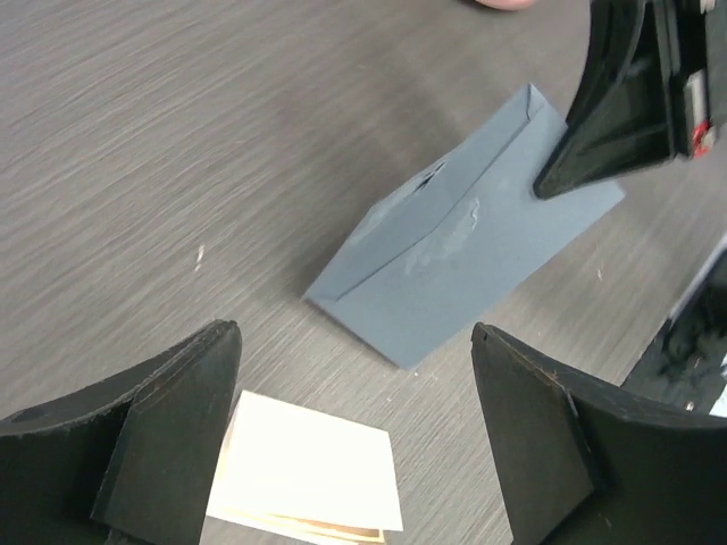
Input: Advance the TCP 10 cm along its approach direction: would it remain short of the envelope at 452,241? Write 1 for yes and 0 for no.
Output: 1
Input: How far left or right of the fingertips is the paper at 303,474? (in cm) Count left as positive.
Output: +4.0
Input: Find the left/right offset of the envelope at 452,241 relative to the tips of the gripper. (in cm) Positive means left.
Output: -6.7
Input: How far past the fingertips, in the pointing direction, is the paper at 303,474? (in cm)
Output: 1.2
